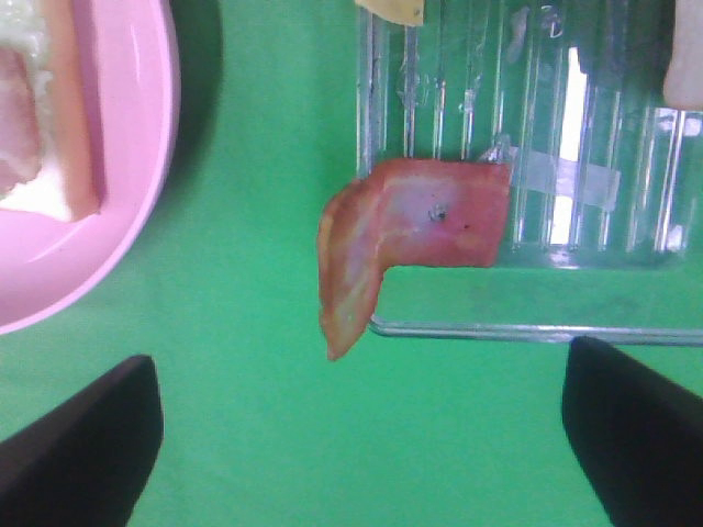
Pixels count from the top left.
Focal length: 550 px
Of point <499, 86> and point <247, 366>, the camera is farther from point <247, 366>.
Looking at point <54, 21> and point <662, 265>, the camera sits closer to point <54, 21>.
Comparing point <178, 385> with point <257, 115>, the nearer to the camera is point <257, 115>.
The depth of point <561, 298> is 23.0 centimetres.
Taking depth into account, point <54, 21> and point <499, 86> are 16.0 centimetres apart.
